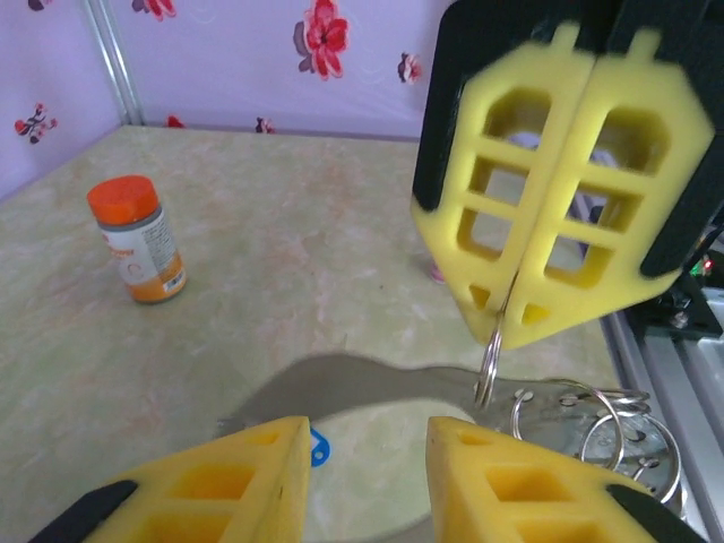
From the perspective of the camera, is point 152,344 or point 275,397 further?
point 152,344

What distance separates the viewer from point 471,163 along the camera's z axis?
0.085 m

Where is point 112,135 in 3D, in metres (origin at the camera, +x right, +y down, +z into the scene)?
(-0.417, -0.227, 0.736)

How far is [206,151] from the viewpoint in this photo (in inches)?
26.81

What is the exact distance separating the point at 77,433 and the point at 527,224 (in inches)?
13.86

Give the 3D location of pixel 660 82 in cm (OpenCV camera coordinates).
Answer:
(4.6, -2.9, 6.7)

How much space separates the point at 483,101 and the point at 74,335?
0.423 m

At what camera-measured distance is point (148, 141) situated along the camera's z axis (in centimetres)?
71.1

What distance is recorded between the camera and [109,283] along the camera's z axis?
1.449ft

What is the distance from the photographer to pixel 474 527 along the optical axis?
60 millimetres

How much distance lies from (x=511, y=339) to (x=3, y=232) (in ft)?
2.024

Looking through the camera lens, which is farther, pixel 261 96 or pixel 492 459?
pixel 261 96

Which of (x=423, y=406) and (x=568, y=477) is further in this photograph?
(x=423, y=406)

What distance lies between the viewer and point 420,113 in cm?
71.8

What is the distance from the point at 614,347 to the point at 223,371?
0.333 metres

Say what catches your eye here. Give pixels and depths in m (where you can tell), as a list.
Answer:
- held ring (489, 362)
- orange-capped bottle (138, 238): 0.370 m

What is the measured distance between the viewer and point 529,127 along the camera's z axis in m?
0.094

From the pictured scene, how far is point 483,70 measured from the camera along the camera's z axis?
0.077 metres
